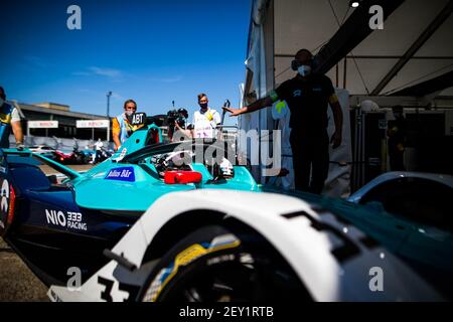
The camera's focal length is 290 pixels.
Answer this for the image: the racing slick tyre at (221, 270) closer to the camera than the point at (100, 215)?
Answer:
yes
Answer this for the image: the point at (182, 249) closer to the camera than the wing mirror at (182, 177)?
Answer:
yes
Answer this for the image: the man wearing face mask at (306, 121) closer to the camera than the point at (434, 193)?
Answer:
no
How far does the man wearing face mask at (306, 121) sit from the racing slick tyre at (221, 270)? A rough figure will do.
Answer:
2.04 m
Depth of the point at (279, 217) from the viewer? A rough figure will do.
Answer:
0.90 m
